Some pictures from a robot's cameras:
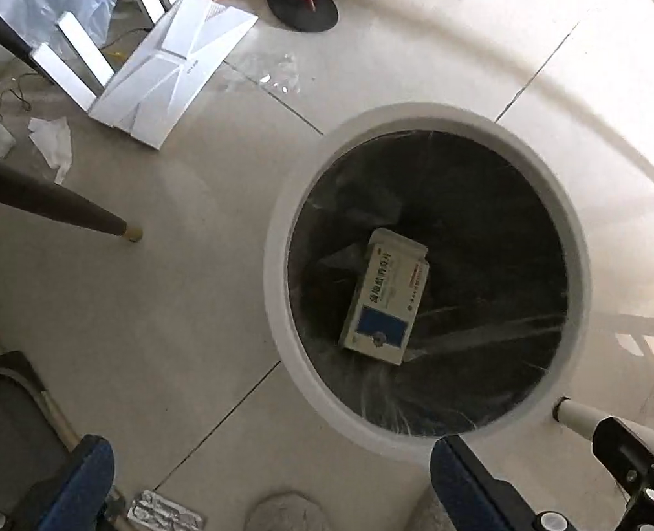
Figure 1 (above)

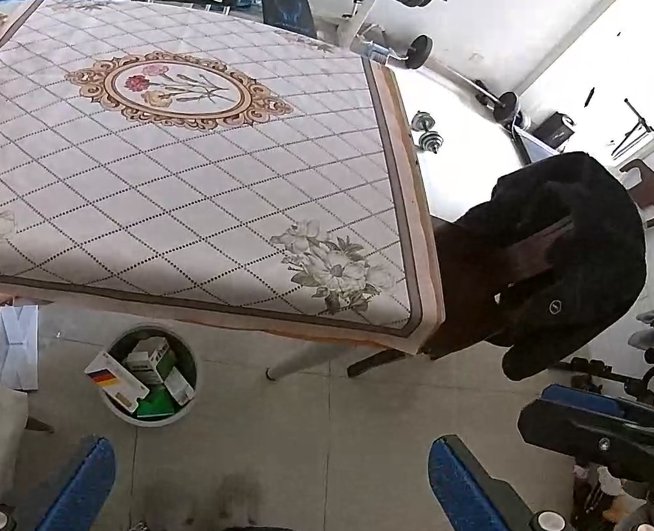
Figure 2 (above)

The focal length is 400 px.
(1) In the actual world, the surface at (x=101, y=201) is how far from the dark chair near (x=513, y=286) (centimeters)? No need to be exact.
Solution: 115 cm
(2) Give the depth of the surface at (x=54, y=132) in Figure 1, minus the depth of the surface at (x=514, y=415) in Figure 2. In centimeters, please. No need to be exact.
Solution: -107 cm
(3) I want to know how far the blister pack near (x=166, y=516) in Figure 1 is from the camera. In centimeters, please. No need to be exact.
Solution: 46 cm
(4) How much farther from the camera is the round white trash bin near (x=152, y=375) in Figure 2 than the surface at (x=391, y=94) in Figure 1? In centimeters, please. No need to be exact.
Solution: 28 cm
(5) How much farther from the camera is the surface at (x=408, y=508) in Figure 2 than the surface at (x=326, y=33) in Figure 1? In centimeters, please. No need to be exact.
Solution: 62 cm
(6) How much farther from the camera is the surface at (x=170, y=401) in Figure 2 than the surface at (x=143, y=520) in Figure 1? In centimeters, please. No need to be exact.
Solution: 35 cm
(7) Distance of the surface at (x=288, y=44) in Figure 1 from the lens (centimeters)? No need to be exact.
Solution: 54 cm
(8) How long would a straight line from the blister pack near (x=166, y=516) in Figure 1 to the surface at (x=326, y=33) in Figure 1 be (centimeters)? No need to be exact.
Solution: 77 cm
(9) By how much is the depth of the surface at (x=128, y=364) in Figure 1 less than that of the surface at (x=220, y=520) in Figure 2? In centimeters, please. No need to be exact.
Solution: 45 cm
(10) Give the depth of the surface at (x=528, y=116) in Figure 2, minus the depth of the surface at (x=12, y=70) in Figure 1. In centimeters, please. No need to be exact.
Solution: 241 cm
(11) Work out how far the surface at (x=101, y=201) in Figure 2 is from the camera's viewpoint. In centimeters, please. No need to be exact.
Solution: 45 cm
